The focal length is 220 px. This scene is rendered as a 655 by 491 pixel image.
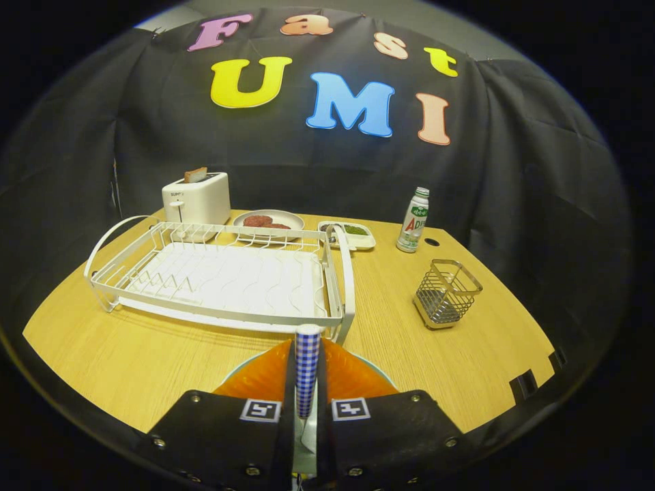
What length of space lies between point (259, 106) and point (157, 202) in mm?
606

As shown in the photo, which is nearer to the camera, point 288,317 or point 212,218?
point 288,317

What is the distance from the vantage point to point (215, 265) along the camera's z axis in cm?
41.1

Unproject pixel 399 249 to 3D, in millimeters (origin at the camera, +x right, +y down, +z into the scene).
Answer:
(209, 13, 627)

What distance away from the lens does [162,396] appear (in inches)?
5.78

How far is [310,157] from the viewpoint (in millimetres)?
783

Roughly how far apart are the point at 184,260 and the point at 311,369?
43.5 centimetres

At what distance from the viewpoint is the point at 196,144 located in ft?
2.167

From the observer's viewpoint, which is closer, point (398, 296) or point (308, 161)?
point (398, 296)

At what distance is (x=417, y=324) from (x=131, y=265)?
0.609 meters

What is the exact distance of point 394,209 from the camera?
0.939m

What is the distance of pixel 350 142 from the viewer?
78.1 cm

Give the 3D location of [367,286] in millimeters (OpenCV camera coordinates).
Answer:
(82, 94, 443)

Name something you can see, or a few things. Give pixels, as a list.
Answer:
- black cloth wall [516,170]

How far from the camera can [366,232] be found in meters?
0.678

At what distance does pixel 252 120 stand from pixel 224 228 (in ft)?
1.795

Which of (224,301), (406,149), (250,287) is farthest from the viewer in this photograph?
(406,149)

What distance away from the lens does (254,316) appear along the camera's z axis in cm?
24.0
